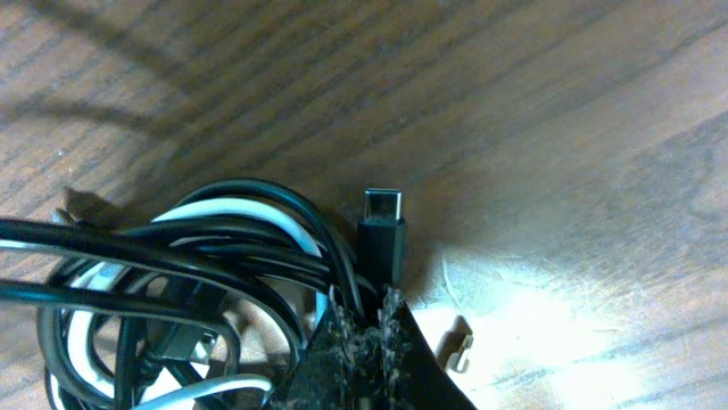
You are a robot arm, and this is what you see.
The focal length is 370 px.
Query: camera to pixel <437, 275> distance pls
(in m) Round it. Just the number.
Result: 0.09
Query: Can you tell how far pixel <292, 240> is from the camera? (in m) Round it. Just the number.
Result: 0.09
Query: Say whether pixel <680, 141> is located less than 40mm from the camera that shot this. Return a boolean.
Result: False
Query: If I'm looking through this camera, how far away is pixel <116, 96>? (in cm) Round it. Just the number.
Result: 8
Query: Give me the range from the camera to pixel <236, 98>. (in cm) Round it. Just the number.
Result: 8
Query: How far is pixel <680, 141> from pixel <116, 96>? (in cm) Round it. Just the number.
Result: 12
